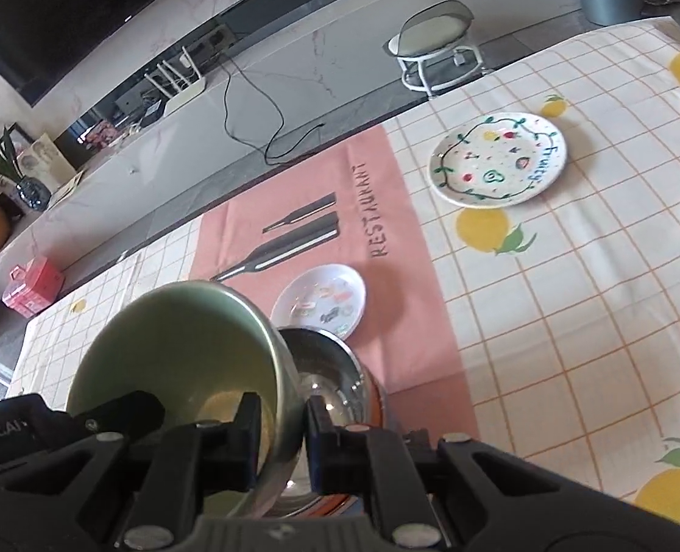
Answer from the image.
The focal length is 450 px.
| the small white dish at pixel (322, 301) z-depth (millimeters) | 415 |
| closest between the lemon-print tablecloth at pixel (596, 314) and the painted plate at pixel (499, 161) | lemon-print tablecloth |
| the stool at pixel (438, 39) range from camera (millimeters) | 1140 |
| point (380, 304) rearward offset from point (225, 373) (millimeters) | 226 |
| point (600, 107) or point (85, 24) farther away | point (85, 24) |
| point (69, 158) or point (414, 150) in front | point (414, 150) |
